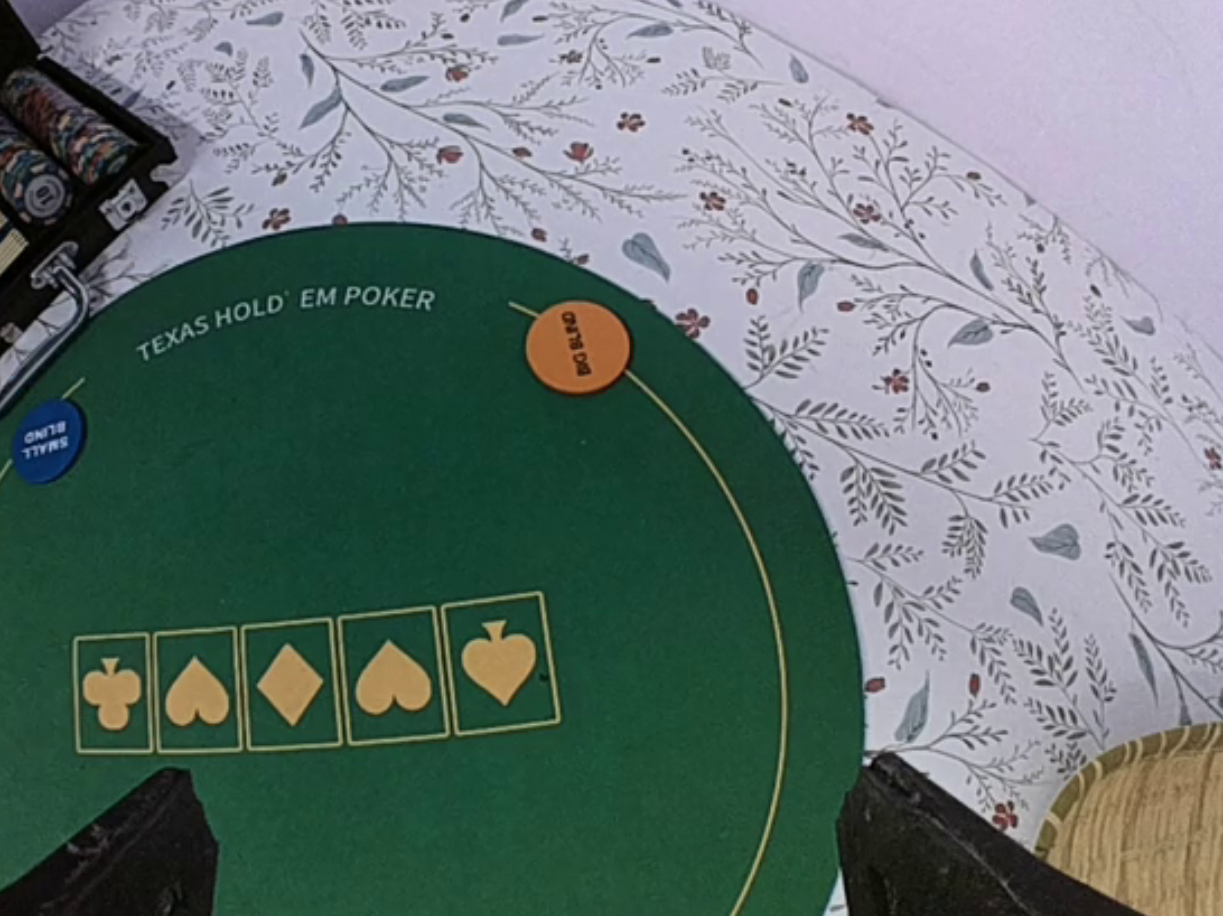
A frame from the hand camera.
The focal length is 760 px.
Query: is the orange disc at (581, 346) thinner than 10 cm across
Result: Yes
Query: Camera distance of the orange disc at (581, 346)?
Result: Approx. 35.6 cm
